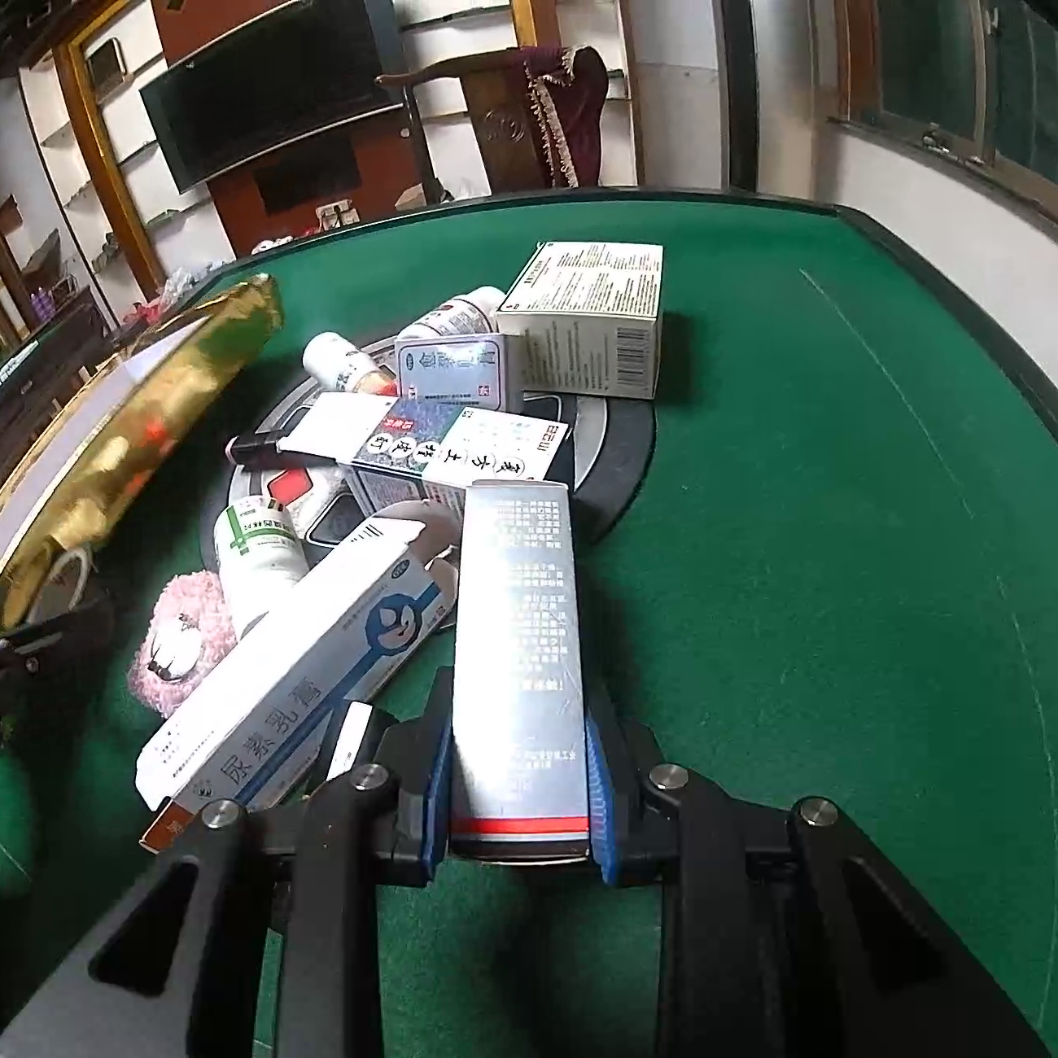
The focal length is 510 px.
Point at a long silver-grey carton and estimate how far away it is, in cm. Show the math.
Pixel: (516, 618)
Edge pixels: (455, 673), (581, 668)
Size in the image = √((581 − 455)² + (673 − 668)²) = 126 px
True size ≈ 2.7 cm
Distance from the camera = focal length × true size / size in the image = 510 × 2.7 / 126 = 10.9 cm
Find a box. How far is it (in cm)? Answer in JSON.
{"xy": [142, 439], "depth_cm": 19.2}
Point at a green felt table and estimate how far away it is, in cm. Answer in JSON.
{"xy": [850, 570], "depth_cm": 15.4}
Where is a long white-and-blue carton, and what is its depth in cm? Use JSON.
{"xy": [296, 692], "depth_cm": 13.0}
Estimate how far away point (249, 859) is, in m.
0.060
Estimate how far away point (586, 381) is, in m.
0.218
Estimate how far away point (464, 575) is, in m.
0.121
